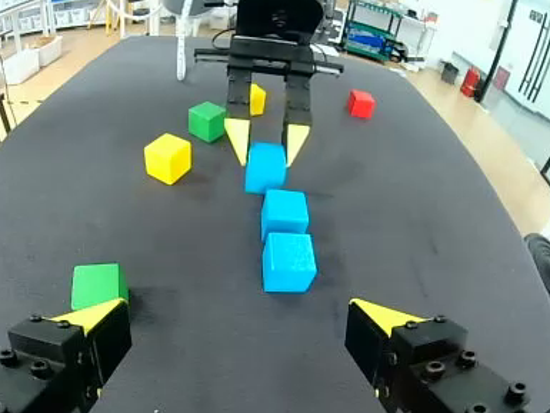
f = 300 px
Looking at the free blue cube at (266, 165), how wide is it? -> 1.2 inches.
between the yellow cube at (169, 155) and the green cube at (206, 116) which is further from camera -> The green cube.
